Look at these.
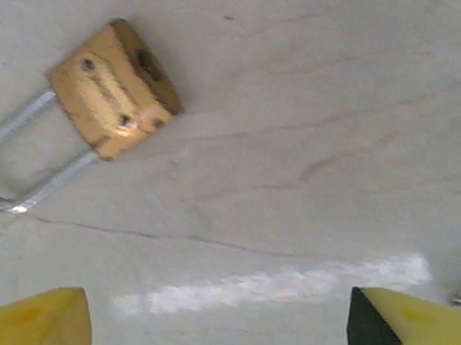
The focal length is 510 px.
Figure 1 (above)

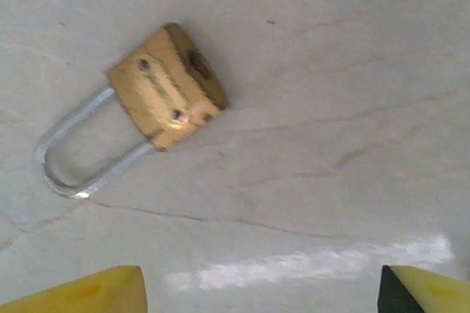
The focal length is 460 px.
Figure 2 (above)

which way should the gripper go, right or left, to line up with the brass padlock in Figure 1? Left
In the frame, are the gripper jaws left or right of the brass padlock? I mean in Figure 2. Right
